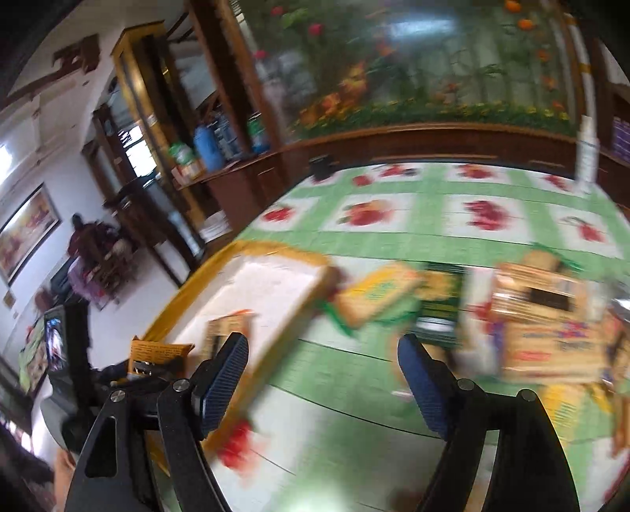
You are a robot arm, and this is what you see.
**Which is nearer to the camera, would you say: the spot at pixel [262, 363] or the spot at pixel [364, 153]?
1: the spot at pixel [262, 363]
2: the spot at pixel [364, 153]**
1

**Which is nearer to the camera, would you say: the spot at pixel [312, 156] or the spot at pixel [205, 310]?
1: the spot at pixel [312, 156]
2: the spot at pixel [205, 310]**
2

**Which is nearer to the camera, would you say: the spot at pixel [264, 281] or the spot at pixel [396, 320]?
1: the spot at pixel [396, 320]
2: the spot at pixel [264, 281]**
1

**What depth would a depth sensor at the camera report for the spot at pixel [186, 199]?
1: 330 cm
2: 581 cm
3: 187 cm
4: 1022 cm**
3

